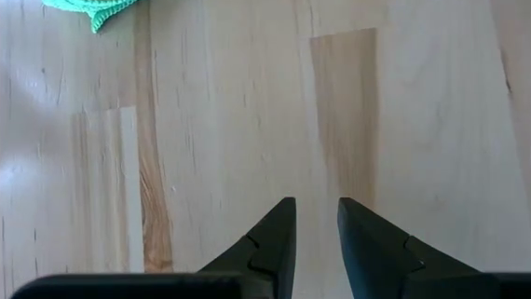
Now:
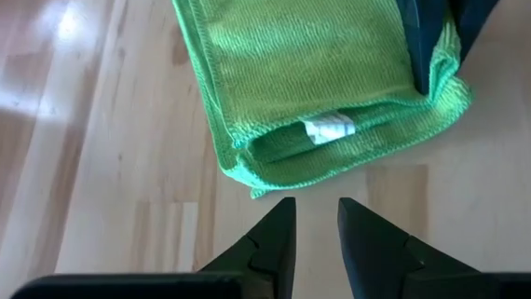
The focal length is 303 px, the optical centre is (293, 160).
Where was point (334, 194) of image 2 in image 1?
[278, 73]
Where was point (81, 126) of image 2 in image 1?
out of view
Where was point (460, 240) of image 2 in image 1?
[412, 102]
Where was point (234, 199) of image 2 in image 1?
[173, 95]
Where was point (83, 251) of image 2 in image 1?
[23, 172]
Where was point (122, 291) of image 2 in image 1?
on the gripper
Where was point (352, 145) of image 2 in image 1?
moved
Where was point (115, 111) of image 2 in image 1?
[27, 18]
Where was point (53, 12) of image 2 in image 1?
out of view
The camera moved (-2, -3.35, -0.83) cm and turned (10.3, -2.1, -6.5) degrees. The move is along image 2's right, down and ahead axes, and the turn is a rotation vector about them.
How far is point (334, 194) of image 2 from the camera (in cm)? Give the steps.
Same point in image 1: (278, 73)
Lens distortion: small
Without the rotation = (278, 73) rotated by (-10.3, 2.1, 6.5) degrees = (296, 129)
Shift in y = 129 - 194 = -65 px
Pixels from centre = 129 - 160 = -31 px
Depth = (focal length * move down - pixels from centre * move ahead) / shift = (303 * (-3.35) - (-31) * (-0.83)) / (-65) = (-1015.05 - 25.73) / (-65) = -1040.78 / (-65) = 16.0 cm
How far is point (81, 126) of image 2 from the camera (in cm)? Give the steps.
Same point in image 1: out of view, so can't triangulate
Depth ≈ 20.2 cm
